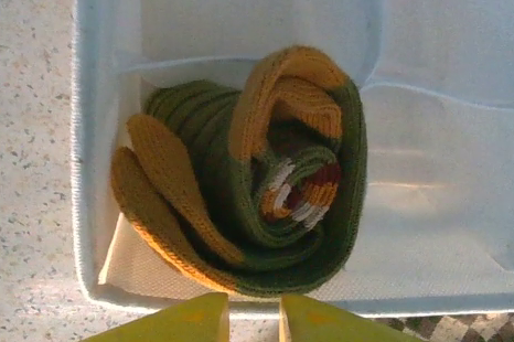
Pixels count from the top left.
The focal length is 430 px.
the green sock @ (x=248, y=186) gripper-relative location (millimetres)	left: 2, up: 4, forward: 47
